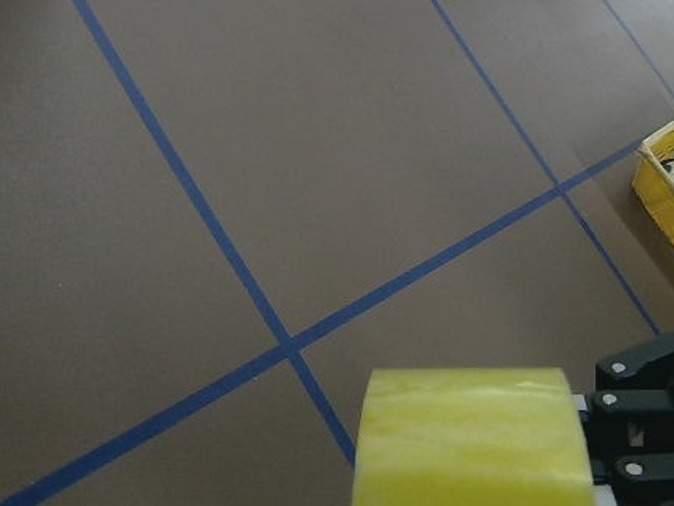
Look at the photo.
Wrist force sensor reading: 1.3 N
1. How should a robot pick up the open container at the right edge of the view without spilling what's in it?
Keep it upright and level
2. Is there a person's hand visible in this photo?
No, there is no hand in view.
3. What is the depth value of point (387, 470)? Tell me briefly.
Close to 15.5 cm.
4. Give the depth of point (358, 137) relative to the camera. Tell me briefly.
Its depth is about 62.0 cm.
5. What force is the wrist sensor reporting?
The wrist sensor is reporting 1.3 N.
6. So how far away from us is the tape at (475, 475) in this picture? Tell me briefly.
15.6 cm or so.
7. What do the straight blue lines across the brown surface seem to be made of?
Adhesive tape
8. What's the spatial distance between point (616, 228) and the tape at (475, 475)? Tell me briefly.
approx 68.7 cm
